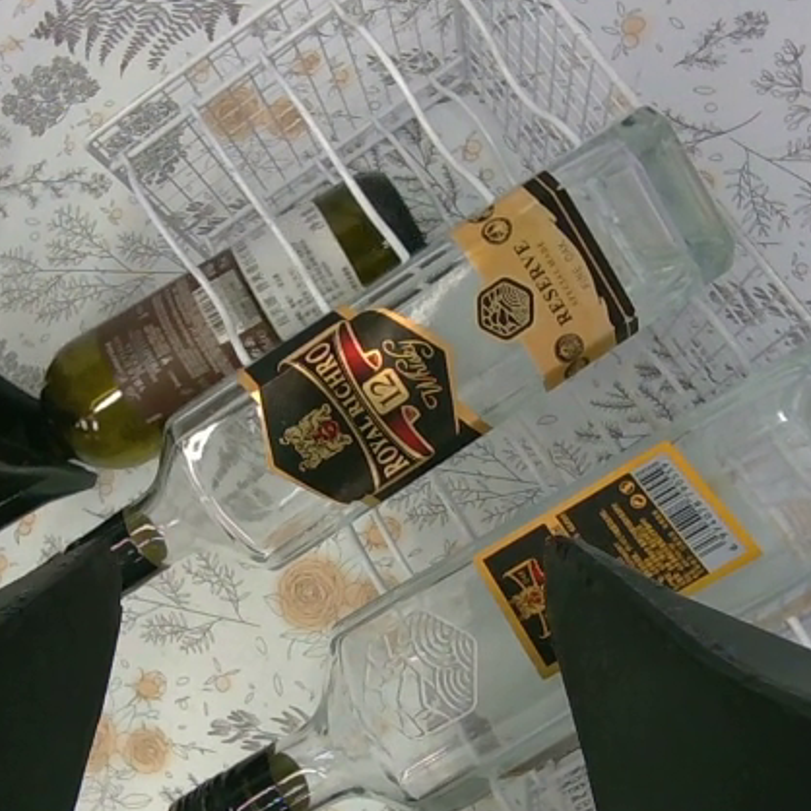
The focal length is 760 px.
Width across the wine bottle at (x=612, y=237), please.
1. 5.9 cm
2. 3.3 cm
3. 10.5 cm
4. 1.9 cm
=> 1
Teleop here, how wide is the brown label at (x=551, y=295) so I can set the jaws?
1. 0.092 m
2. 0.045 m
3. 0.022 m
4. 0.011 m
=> 2
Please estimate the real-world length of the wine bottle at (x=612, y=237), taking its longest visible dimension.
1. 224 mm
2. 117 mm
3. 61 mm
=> 1
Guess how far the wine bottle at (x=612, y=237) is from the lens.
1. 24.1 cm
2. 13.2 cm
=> 1
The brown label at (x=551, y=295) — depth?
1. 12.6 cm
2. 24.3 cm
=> 2
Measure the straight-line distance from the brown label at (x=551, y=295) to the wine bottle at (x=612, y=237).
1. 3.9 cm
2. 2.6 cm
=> 2
